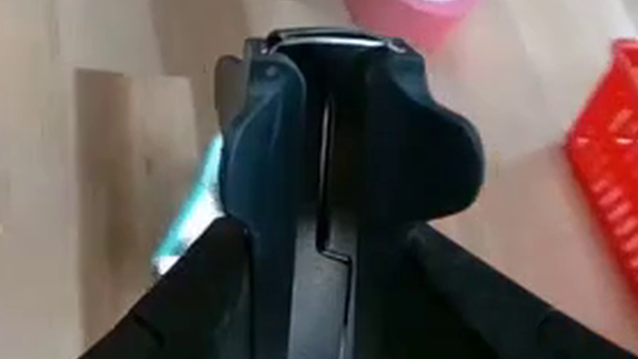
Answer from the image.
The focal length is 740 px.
depth of the stapler at <316, 222> - 4 inches
pixel <85, 197> distance from viewpoint - 10 inches
estimated depth of pixel <517, 218> - 13 inches
true distance the stapler at <316, 222> to pixel <62, 309> - 6 inches
pixel <62, 309> distance from viewpoint - 9 inches
sensor-to-pixel <120, 245> distance - 9 inches
pixel <616, 337> depth (from camera) - 12 inches
sensor-to-pixel <149, 78> distance - 11 inches
